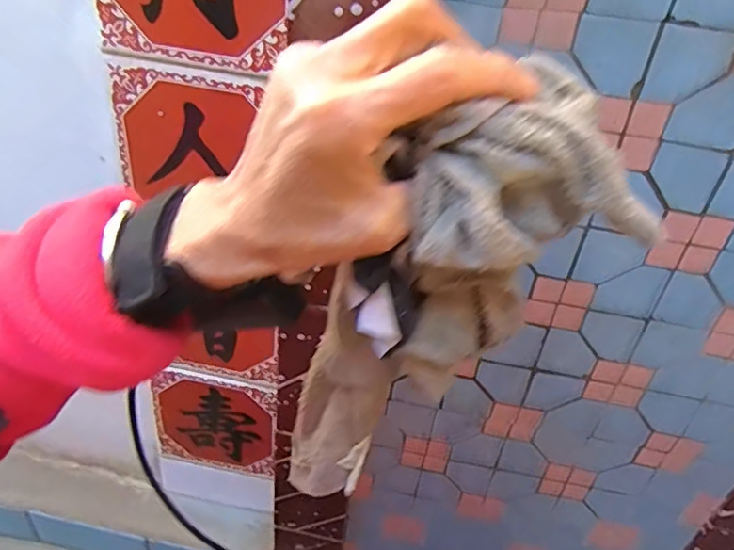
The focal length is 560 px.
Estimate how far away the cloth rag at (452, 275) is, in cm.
28.3
